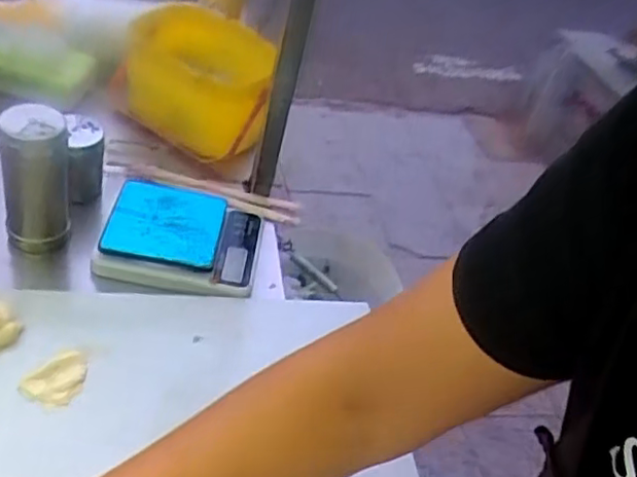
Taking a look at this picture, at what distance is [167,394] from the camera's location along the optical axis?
0.65 metres

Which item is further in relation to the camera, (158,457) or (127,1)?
(127,1)

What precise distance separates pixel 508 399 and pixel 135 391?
1.324 ft

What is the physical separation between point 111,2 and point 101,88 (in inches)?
4.72

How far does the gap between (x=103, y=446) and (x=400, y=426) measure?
38.4cm

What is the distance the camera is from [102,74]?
0.90 metres

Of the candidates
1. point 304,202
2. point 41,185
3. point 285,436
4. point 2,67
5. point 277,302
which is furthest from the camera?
point 304,202

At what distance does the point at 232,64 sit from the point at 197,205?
1.001ft

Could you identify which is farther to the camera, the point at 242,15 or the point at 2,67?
the point at 242,15

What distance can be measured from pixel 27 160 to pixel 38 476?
0.30m

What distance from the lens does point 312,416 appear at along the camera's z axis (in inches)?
14.72

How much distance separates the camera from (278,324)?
2.251ft

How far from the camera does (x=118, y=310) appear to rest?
25.47 inches

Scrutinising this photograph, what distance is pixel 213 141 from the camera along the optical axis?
94.6cm

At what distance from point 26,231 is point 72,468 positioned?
0.24 m

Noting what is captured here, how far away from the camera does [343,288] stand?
120.0 centimetres

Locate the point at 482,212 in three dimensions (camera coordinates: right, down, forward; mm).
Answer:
(562, -90, 2325)

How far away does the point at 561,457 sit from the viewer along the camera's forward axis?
0.29m

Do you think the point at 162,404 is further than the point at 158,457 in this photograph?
Yes

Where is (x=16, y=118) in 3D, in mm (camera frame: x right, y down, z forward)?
(-285, -113, 615)

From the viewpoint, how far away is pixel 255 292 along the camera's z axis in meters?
0.71

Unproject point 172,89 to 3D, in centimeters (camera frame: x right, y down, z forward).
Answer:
(-17.8, -18.1, 80.1)

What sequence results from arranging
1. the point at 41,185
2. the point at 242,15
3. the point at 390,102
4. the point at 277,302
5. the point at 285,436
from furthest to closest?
1. the point at 390,102
2. the point at 242,15
3. the point at 277,302
4. the point at 41,185
5. the point at 285,436
